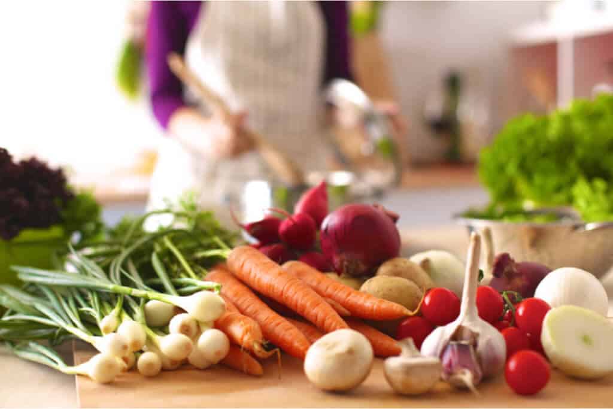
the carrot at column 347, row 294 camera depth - 115.5 centimeters
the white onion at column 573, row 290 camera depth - 113.0 centimeters
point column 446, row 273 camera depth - 120.4 centimeters
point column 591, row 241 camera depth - 135.7 centimeters
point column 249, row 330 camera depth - 107.5 centimeters
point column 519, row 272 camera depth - 120.4 centimeters
